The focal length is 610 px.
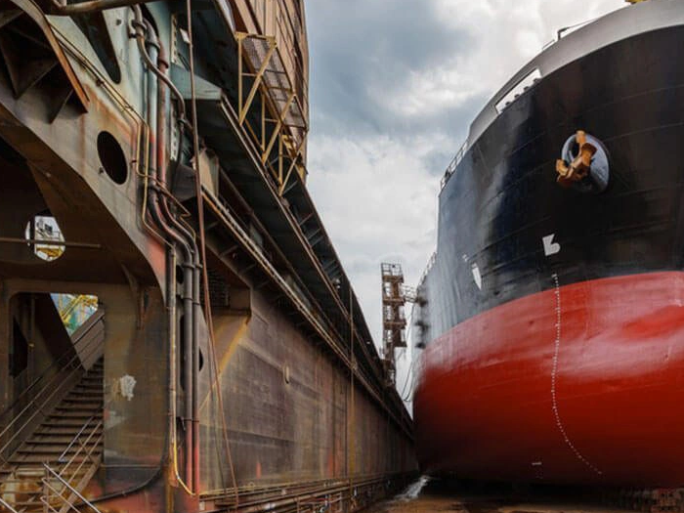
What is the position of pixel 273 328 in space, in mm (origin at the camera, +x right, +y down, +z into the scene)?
(-1040, 1122, 9835)

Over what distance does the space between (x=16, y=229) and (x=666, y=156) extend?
32.7ft

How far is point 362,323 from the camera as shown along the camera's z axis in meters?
20.9

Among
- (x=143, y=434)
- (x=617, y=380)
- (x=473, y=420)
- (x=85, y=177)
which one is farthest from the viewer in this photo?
(x=473, y=420)

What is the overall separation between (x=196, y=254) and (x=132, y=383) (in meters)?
1.48

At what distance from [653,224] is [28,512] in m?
9.93

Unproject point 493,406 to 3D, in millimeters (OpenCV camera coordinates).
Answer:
(3203, 3148, 12636)

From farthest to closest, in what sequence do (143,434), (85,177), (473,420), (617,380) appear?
(473,420) → (617,380) → (143,434) → (85,177)

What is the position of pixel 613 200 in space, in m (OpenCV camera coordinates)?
(4.99, -1.02, 10.66)

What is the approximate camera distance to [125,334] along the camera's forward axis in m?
6.66

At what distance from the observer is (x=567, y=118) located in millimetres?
10989

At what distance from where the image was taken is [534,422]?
11.4m

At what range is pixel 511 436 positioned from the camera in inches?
483

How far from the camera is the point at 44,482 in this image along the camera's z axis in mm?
5680

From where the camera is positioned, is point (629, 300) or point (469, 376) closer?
point (629, 300)

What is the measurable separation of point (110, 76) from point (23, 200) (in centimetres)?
258

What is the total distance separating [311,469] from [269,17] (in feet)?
27.6

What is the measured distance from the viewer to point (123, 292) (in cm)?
684

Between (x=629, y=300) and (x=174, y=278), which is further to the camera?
(x=629, y=300)

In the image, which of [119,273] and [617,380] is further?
[617,380]

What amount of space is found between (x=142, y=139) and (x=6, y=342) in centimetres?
304

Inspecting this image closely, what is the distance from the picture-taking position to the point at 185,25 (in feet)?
25.7

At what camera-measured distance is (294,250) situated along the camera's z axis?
448 inches
